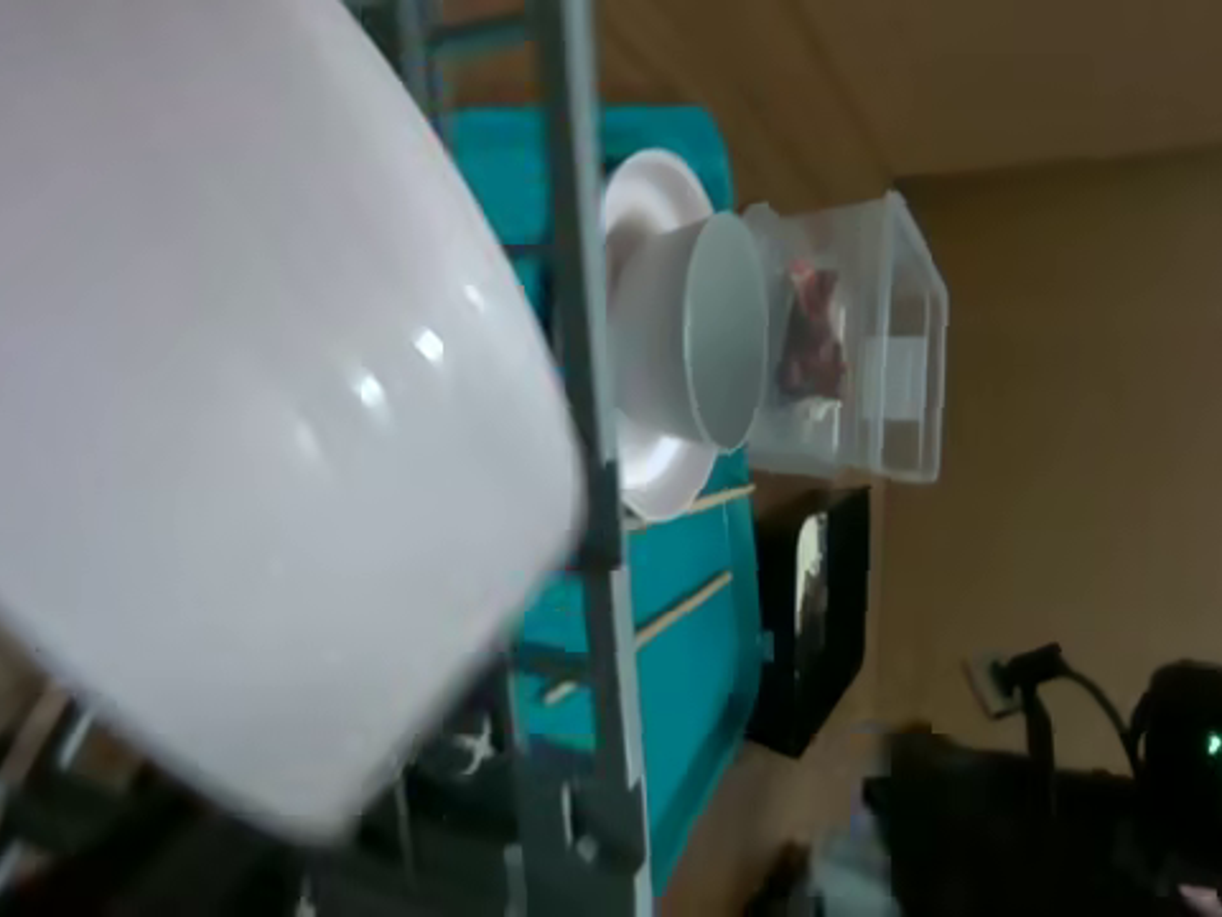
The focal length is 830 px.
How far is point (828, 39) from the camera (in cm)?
71.9
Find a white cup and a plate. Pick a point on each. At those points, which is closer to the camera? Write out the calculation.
White cup: pixel (683, 332), depth ≈ 36.7 cm
Plate: pixel (653, 202), depth ≈ 41.6 cm
Depths: 36.7 < 41.6
Answer: white cup
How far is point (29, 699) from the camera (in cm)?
18.4
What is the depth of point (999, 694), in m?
0.517
